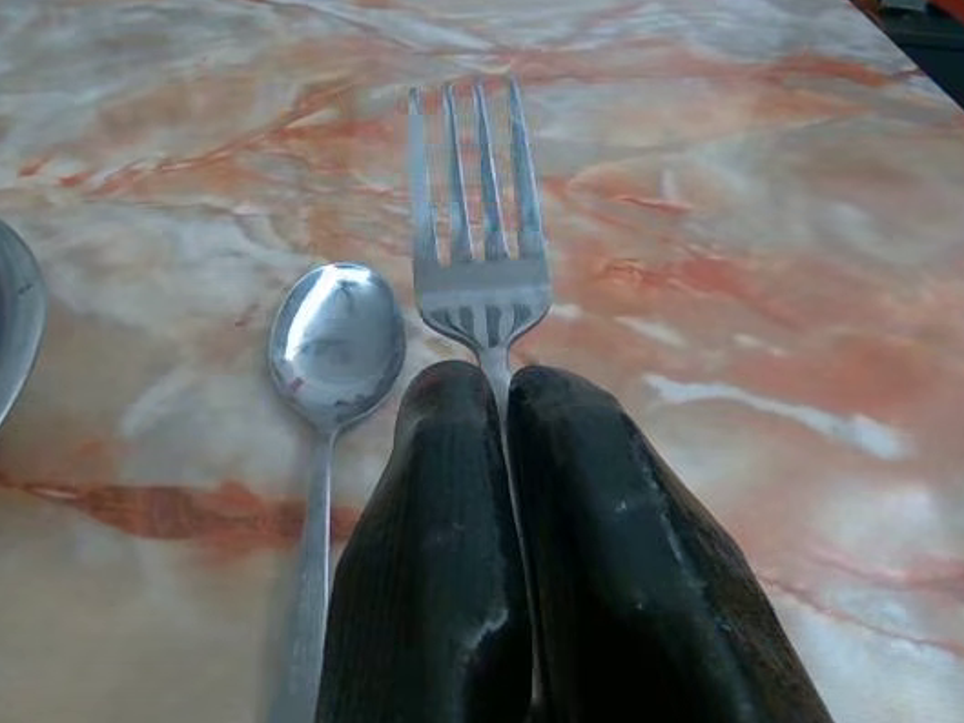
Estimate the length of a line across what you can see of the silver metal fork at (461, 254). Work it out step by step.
Real size ≈ 2.4 cm
Opposite edges: (414, 260), (543, 244)
Size in the image = √((543 − 414)² + (260 − 244)²) = 130 px
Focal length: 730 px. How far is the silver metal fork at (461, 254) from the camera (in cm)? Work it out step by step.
Depth = focal length × real size ÷ size in the image = 730 × 2.4 ÷ 130 = 13.5 cm
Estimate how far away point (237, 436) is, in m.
0.201
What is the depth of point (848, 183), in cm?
32.4
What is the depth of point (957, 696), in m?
0.153
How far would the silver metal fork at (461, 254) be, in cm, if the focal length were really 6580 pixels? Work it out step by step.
Depth = focal length × real size ÷ size in the image = 6580 × 2.4 ÷ 130 = 121.5 cm
